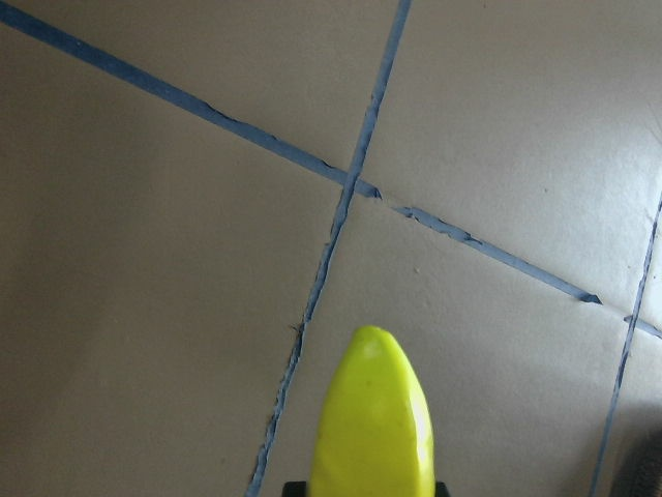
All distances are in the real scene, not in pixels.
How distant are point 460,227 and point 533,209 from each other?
0.092 m

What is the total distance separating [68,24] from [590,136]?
0.459 meters

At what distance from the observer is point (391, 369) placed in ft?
0.440

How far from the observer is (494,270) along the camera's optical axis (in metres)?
0.426

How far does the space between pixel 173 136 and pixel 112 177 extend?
43 millimetres

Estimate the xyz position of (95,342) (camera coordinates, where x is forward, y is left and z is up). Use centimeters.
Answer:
(27.3, 13.4, -5.2)

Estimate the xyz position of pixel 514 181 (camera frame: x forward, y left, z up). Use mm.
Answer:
(432, -164, 62)

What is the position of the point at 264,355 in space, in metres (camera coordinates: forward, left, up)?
(0.324, 0.045, -0.070)

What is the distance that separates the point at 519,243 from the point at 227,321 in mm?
277

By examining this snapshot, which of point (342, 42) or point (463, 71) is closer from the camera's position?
point (342, 42)

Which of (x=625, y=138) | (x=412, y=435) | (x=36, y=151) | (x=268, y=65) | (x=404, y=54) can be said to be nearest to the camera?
(x=412, y=435)

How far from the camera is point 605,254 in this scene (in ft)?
1.657

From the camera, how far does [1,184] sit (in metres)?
0.247

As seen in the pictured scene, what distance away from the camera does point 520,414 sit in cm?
45.4

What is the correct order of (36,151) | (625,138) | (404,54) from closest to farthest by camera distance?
1. (36,151)
2. (404,54)
3. (625,138)

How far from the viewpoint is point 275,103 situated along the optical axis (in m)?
0.317

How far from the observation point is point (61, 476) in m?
0.268

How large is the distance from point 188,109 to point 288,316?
0.147m

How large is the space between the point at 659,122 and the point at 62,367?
2.050 feet

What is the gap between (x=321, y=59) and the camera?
33.1 cm

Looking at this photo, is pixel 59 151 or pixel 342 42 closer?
pixel 59 151

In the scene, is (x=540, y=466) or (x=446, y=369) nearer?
(x=446, y=369)

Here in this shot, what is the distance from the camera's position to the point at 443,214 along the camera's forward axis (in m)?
0.393
